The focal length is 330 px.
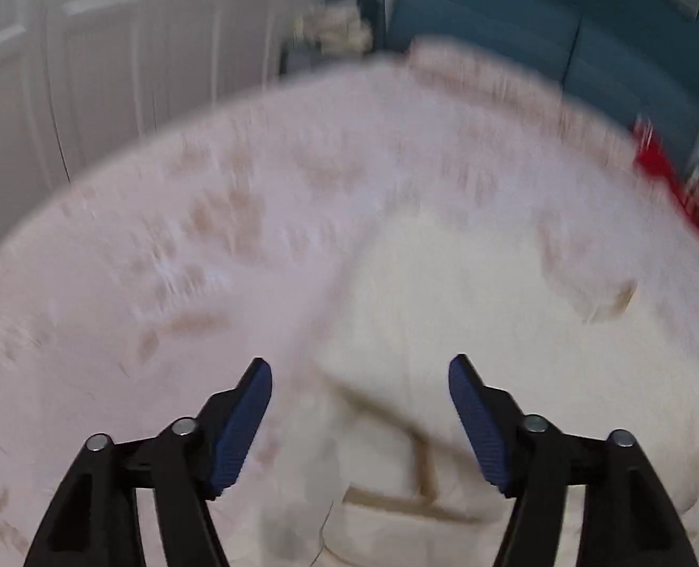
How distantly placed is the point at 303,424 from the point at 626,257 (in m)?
0.65

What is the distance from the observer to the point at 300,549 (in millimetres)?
130

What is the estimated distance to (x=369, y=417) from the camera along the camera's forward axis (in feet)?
0.64

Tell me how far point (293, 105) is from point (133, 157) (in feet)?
1.12

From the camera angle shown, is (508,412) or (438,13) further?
(438,13)

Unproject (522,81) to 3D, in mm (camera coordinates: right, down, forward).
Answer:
(684, -799, 979)

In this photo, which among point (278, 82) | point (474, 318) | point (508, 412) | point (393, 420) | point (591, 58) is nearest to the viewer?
point (508, 412)

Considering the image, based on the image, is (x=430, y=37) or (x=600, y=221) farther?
(x=430, y=37)

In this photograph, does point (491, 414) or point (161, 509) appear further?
point (491, 414)

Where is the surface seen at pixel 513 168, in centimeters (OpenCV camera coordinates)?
(34.5, -24.1, 59.6)

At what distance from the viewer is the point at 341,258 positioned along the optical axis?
0.32 m

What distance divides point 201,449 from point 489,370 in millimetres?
219

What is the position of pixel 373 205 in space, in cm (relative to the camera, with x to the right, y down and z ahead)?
(2.9, -9.5, 39.1)

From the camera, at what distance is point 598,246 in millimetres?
460

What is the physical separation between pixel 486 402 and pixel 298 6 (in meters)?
1.94

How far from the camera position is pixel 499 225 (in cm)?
42.3

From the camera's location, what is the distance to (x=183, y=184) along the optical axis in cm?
34.7

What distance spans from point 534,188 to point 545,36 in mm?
1234

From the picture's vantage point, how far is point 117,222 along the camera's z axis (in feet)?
0.94

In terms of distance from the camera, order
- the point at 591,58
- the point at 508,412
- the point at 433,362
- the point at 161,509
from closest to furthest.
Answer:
the point at 161,509
the point at 508,412
the point at 433,362
the point at 591,58

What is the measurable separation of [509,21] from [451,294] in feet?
5.26

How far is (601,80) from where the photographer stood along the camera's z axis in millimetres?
993

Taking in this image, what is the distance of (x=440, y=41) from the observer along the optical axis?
117.9 centimetres
